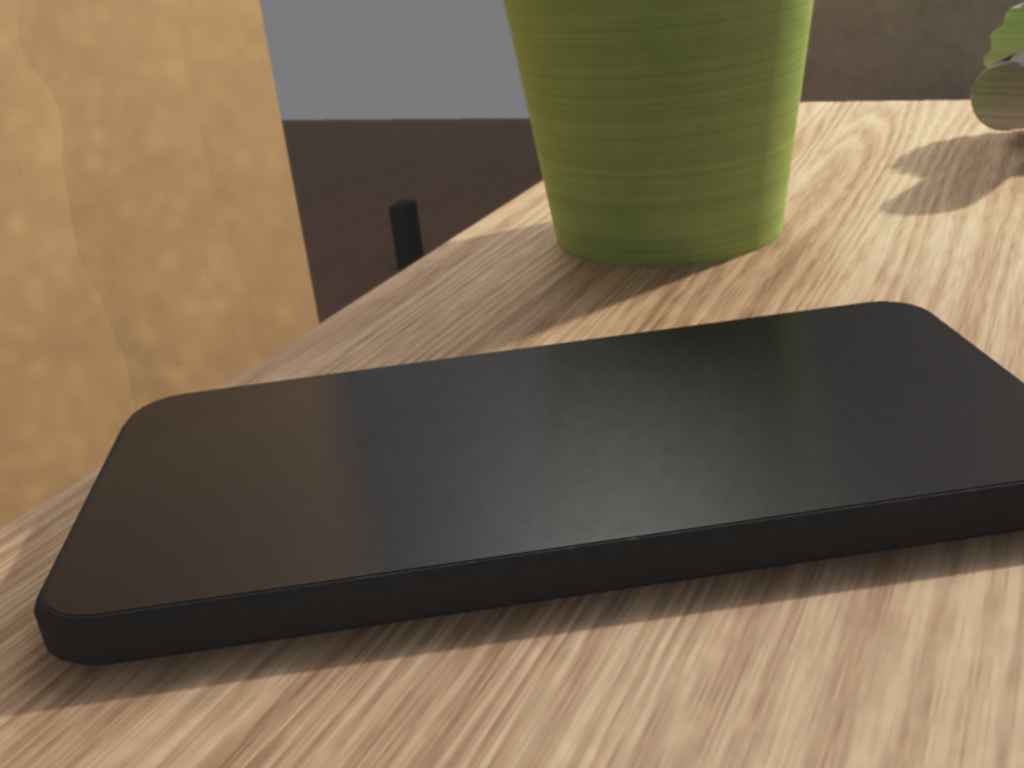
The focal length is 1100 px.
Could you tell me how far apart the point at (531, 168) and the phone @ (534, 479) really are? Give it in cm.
Looks like 424 cm.
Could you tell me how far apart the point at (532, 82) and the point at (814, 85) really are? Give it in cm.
Looks like 53 cm.
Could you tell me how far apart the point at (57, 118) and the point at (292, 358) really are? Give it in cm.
Looks like 27 cm.
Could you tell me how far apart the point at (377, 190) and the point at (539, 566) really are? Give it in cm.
Looks like 420 cm.
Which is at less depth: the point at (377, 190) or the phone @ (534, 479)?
The phone @ (534, 479) is closest.
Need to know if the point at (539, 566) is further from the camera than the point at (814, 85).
No.
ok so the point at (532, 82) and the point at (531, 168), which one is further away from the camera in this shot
The point at (531, 168).
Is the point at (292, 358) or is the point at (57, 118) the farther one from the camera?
The point at (57, 118).
